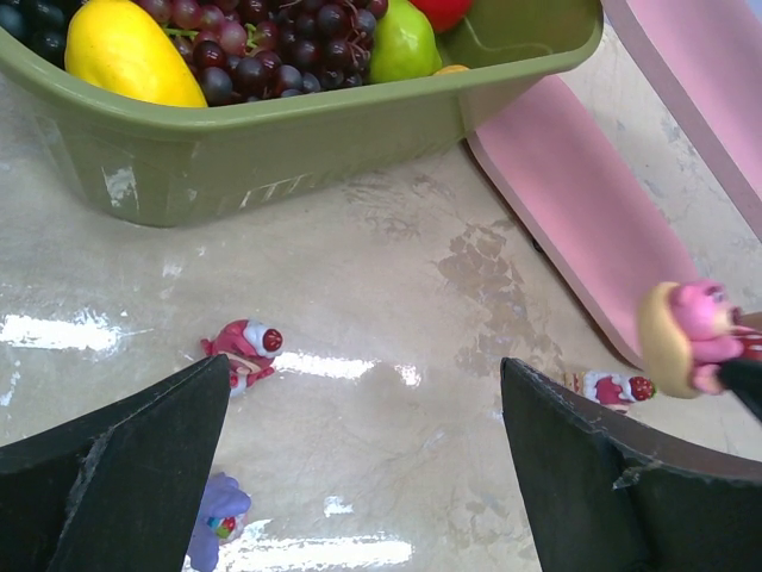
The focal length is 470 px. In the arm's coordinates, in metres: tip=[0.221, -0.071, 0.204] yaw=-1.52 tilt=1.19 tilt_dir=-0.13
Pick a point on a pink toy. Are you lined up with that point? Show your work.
Pink toy: pixel (250, 344)
Where the gripper would land if lowered vertically: (252, 405)
Offset right in the image ≈ -0.013 m
Offset up in the image ≈ 0.031 m
Image right, in the arm's axes = (cos(yaw), sin(yaw)) = (cos(-1.52), sin(-1.52)) = (0.051, -0.999)
Image up, in the arm's axes = (-sin(yaw), cos(yaw)) = (0.999, 0.051)
Move = offset right × image right + offset up × image up = -0.013 × (0.051, -0.999) + 0.031 × (0.999, 0.051) = (0.030, 0.015) m
Goal = tip + move = (0.221, -0.071) + (0.030, 0.015) = (0.251, -0.056) m
Distance to move = √(0.030² + 0.015²) = 0.034 m
Lined up (within 0.02 m)? 0.034 ≥ 0.02, so no
